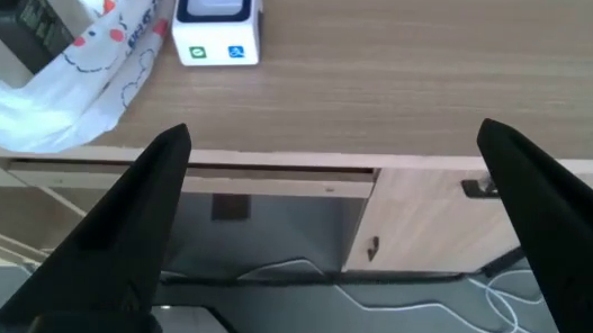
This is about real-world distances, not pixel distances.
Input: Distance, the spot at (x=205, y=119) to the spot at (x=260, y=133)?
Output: About 6.5 cm
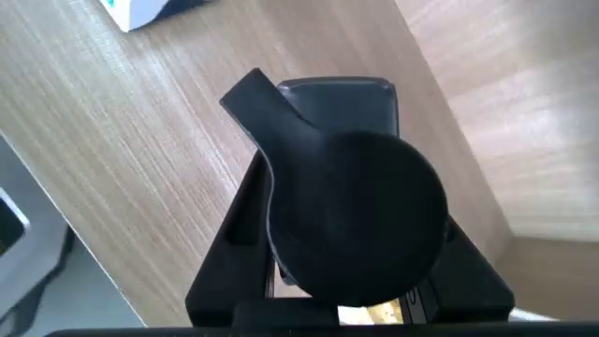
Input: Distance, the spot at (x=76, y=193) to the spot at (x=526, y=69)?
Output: About 48.7 cm
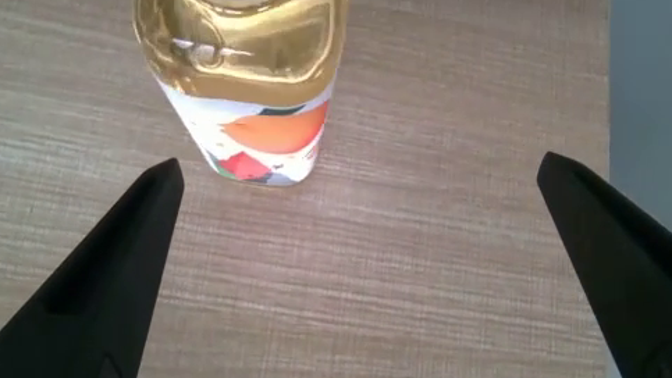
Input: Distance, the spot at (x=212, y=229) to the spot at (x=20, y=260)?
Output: About 10.0 cm
